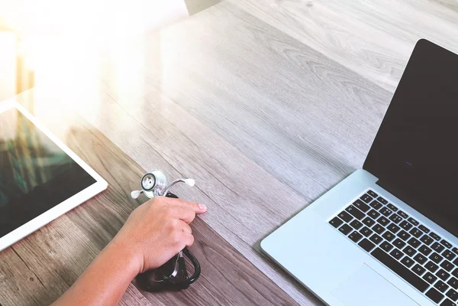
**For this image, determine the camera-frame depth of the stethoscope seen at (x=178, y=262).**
1.22 m

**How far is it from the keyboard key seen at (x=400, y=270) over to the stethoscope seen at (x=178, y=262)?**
0.36 m

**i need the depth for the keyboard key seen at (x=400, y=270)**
1.20 m

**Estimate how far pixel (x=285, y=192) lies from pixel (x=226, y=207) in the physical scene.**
0.11 m

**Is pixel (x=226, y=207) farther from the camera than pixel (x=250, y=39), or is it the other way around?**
pixel (x=250, y=39)

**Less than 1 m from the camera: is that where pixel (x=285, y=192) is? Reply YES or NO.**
NO

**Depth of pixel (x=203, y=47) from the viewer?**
1.64 m

